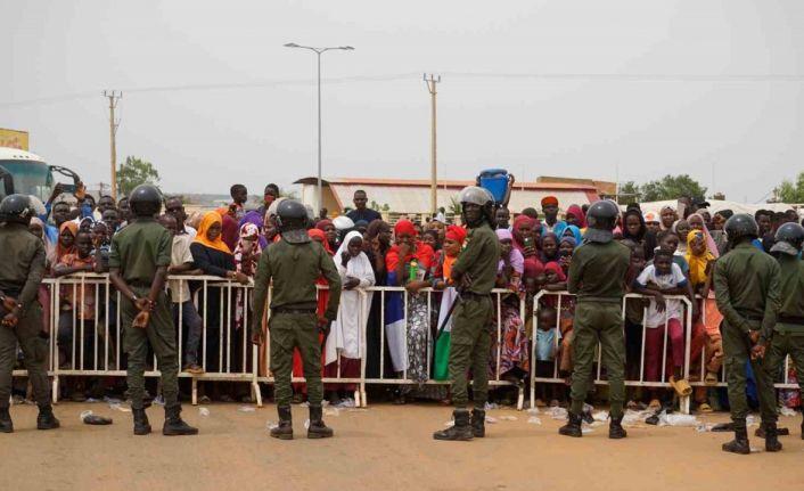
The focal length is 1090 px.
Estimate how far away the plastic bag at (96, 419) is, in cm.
991.4
